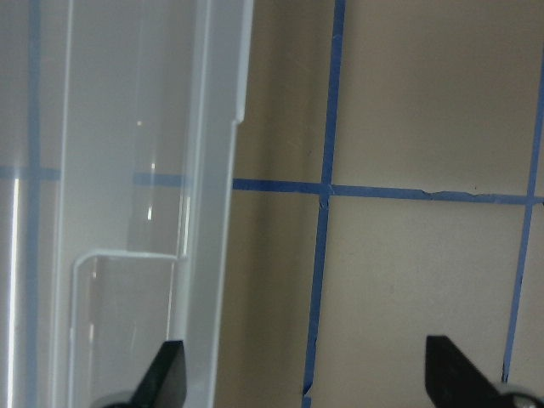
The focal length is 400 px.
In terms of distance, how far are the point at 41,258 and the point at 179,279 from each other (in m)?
0.109

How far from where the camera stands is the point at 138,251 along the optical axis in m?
0.331

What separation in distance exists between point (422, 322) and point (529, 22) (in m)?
0.322

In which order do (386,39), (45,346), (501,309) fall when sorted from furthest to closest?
(501,309) > (386,39) > (45,346)

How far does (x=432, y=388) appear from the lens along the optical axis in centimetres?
14.0

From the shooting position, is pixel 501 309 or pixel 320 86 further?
pixel 501 309

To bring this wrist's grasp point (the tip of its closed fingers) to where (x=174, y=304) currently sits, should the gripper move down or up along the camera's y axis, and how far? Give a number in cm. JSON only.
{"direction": "down", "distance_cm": 3.0}

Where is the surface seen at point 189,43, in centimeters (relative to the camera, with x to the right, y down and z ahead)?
(-6.8, -13.0, 32.0)

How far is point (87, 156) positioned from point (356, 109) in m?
0.234

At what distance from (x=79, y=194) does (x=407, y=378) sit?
365mm

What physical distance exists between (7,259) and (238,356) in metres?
0.209

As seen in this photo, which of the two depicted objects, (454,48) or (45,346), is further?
(454,48)

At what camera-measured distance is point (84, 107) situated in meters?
0.307

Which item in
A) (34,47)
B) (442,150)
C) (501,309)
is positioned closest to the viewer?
(34,47)

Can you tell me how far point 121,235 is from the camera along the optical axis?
0.326m

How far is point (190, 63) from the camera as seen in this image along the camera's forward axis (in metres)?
0.322

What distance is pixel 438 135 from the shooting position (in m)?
0.386

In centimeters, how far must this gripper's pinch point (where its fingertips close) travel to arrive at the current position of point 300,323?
22.4

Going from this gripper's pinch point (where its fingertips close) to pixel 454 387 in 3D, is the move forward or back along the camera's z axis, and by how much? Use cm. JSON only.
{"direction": "back", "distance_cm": 3.8}

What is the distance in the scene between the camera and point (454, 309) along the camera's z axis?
0.417 m

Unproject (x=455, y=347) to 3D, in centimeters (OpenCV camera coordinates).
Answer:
(6.2, 4.9, 13.4)

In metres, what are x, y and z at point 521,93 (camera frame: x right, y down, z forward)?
(0.253, -0.114, 0.402)

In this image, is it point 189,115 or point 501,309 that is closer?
point 189,115

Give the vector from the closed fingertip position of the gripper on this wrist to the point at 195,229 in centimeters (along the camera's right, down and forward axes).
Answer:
(-7.9, -3.6, 18.1)

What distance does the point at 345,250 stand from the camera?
378 mm

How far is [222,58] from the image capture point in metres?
0.328

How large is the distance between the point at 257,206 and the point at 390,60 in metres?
0.182
